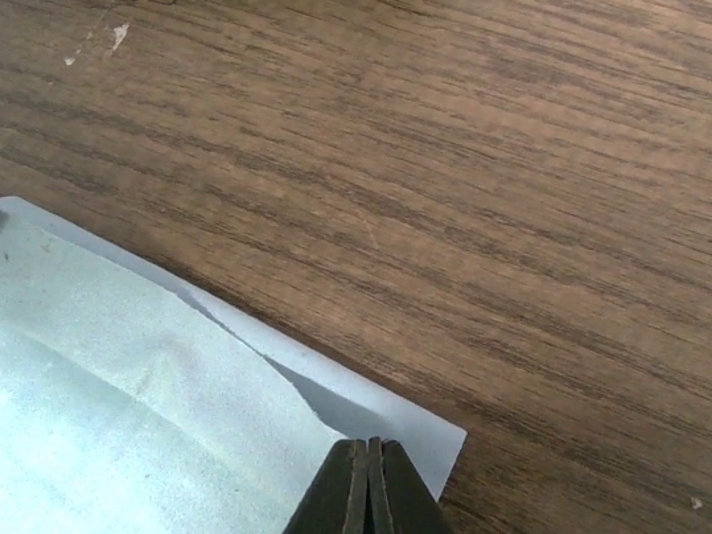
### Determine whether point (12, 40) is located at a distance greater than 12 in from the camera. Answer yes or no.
no

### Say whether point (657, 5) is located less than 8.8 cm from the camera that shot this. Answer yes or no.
no

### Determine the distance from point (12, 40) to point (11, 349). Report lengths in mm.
roughly 109 mm

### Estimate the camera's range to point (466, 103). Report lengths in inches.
The depth is 5.8 in.

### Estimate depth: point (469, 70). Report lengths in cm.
15.1 cm.

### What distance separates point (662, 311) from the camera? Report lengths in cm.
12.2 cm from the camera.

